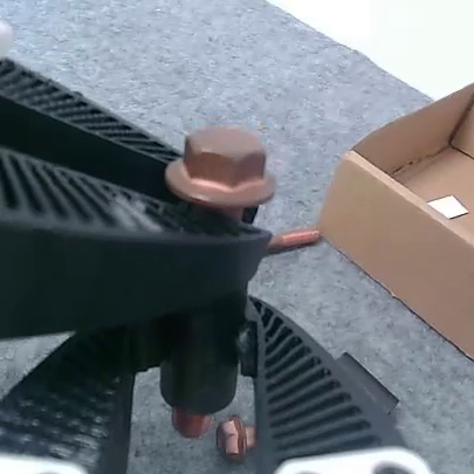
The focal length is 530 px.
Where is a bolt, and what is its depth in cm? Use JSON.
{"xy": [234, 435], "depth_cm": 23.4}
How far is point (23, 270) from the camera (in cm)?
7.0
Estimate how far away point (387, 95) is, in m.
0.504
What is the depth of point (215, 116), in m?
0.430
